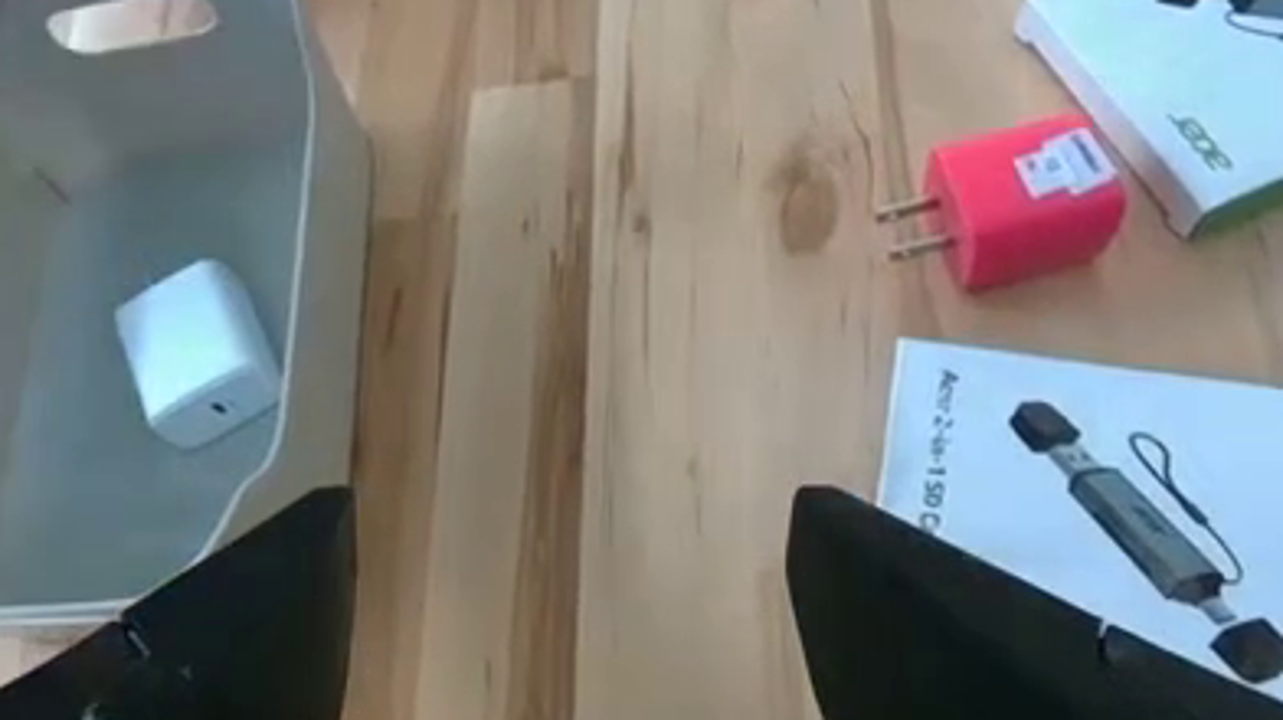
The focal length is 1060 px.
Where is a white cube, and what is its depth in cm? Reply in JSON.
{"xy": [198, 351], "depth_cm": 32.5}
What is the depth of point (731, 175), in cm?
33.4
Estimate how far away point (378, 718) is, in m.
0.292
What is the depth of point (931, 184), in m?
0.292
